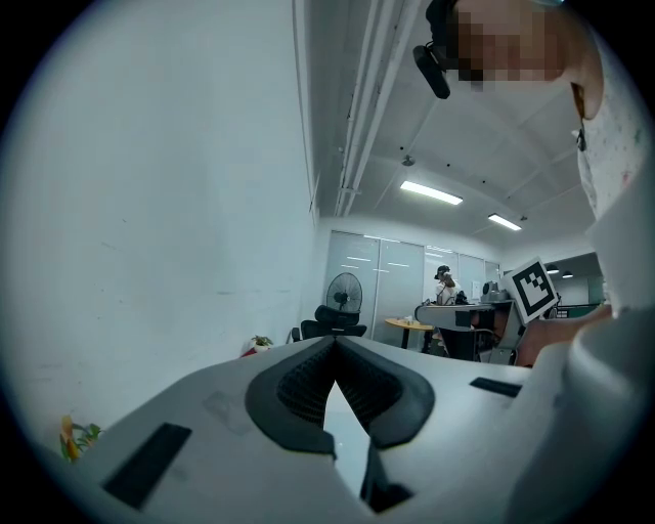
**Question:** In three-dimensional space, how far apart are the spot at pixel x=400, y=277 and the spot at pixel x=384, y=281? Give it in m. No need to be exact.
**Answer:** approximately 0.4 meters

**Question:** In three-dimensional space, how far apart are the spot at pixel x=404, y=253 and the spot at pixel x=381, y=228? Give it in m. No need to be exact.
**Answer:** approximately 0.7 meters

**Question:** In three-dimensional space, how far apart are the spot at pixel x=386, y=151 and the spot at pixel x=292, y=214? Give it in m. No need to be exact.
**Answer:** approximately 2.4 meters

